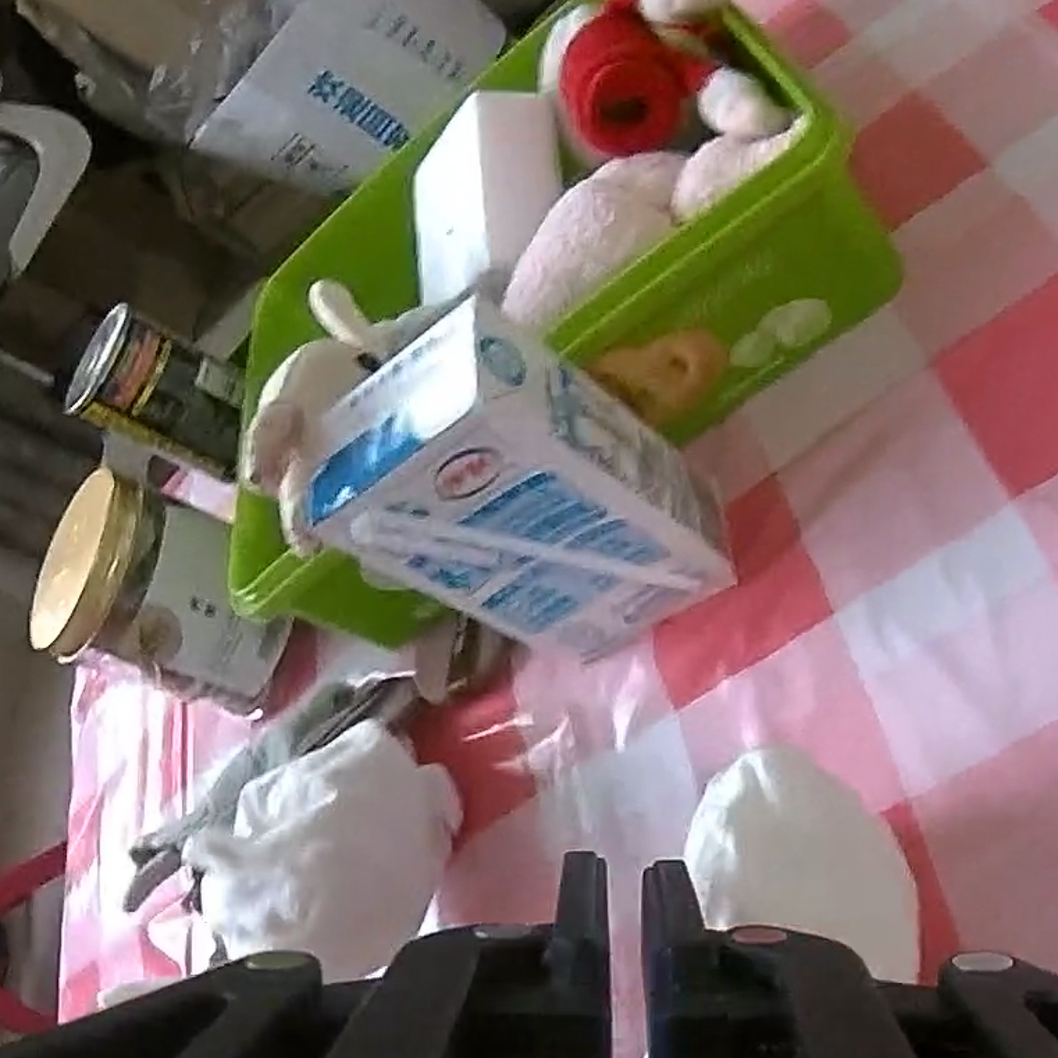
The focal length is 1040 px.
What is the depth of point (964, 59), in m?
0.309
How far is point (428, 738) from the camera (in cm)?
36.3
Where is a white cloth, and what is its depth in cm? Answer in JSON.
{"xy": [327, 858], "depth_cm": 28.9}
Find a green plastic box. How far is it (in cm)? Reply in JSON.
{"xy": [798, 237], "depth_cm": 27.0}
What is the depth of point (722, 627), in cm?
29.5
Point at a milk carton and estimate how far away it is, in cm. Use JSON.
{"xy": [481, 476], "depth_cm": 24.9}
